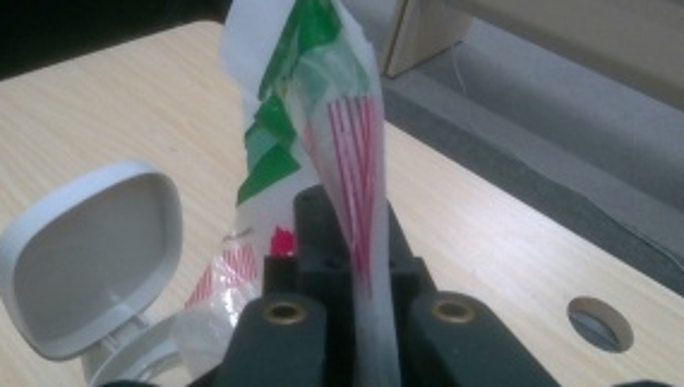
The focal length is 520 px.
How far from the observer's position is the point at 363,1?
2.306 m

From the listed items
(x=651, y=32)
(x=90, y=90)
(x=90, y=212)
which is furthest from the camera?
(x=651, y=32)

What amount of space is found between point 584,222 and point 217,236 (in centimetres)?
148.4

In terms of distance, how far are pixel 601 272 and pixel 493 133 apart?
4.818 ft

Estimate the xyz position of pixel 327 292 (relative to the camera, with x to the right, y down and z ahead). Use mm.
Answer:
(-2, 15, 80)

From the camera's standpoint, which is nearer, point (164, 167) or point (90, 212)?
point (90, 212)

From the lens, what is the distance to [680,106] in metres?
1.525

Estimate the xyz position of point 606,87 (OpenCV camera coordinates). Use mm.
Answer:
(1106, -447, 2320)

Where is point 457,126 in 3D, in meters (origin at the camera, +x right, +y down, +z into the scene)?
(0.395, -0.234, 1.867)

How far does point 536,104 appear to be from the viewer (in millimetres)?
2089

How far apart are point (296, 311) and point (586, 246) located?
1.553 ft

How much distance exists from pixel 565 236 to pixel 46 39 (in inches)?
32.05

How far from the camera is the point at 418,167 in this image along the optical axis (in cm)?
52.1

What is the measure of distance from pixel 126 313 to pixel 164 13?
956 mm

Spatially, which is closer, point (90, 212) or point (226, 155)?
point (90, 212)

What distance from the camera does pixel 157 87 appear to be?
0.524 metres

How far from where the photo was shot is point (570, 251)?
1.572 feet

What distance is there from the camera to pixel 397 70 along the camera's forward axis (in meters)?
1.989

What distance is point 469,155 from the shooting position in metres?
1.764

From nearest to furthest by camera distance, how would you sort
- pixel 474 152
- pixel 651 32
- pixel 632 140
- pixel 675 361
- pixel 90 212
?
pixel 90 212, pixel 675 361, pixel 651 32, pixel 474 152, pixel 632 140

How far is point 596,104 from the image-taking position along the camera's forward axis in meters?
2.187

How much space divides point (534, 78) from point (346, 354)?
7.759ft

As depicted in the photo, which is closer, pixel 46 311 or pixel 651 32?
pixel 46 311
